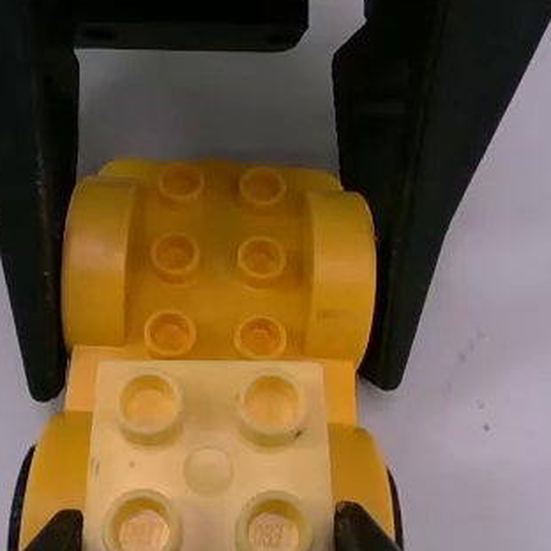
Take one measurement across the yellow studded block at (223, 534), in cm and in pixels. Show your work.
Actual span ≈ 3.1 cm
Edge pixels: (83, 534), (331, 534)
Span in the image = 331 - 83 = 248 px
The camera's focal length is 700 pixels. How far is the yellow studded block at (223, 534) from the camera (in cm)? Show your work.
Depth = focal length × actual span / span in the image = 700 × 3.1 / 248 = 8.8 cm
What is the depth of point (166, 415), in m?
0.096
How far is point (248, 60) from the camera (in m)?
0.186
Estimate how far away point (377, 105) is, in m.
0.128
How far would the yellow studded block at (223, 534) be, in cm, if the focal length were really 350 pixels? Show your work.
Depth = focal length × actual span / span in the image = 350 × 3.1 / 248 = 4.4 cm
